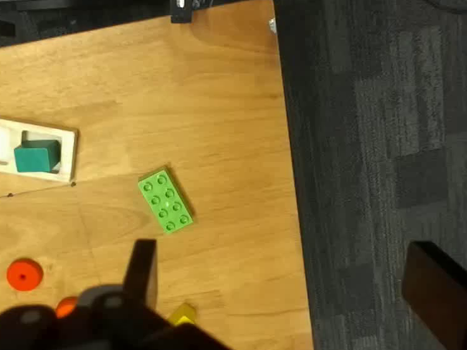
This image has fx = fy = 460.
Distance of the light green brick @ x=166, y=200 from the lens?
around 0.475 m
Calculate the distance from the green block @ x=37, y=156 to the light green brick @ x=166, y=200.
around 0.132 m
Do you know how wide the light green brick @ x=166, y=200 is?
around 0.036 m
